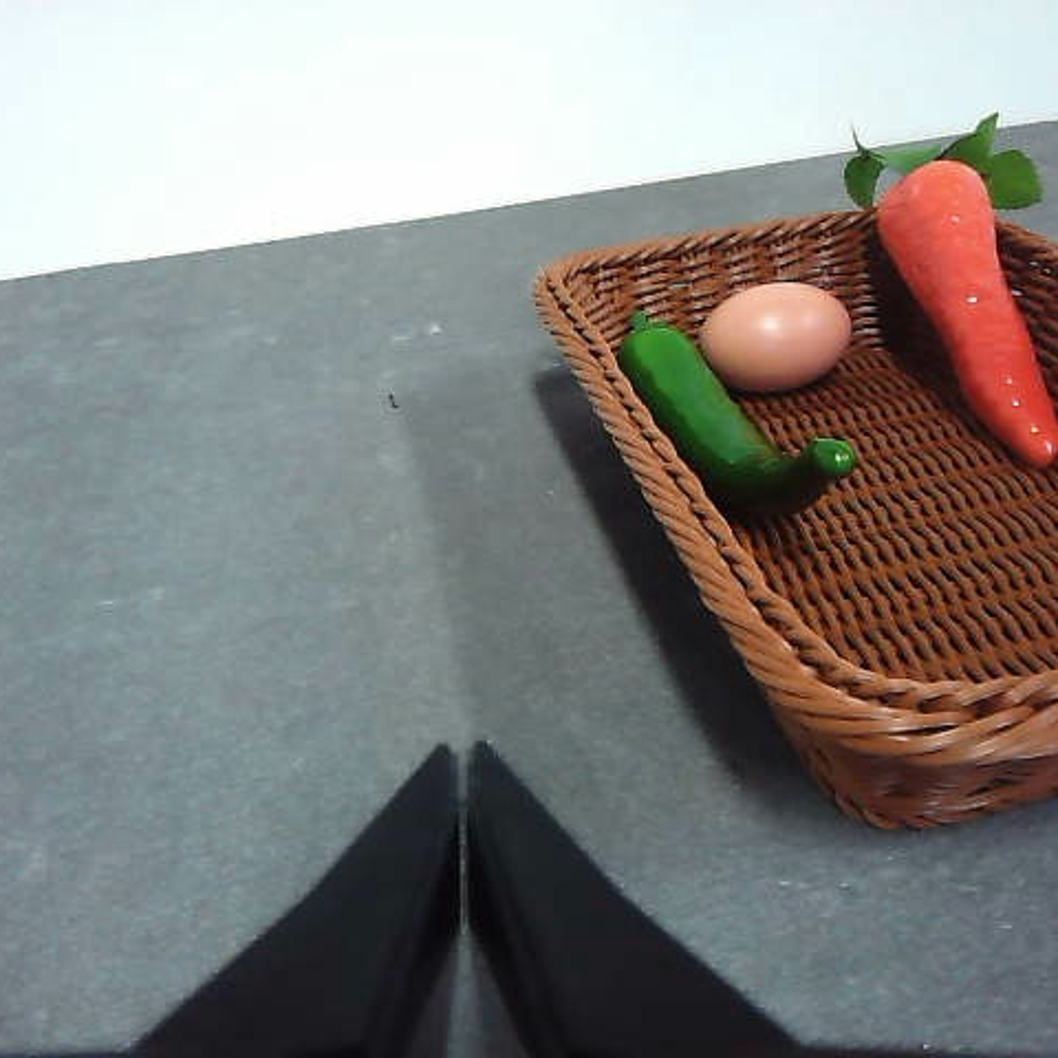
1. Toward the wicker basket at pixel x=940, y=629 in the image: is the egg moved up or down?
Down.
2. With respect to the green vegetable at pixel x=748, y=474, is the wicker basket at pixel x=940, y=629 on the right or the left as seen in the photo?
Right.
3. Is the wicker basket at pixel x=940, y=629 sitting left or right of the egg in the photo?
Right.
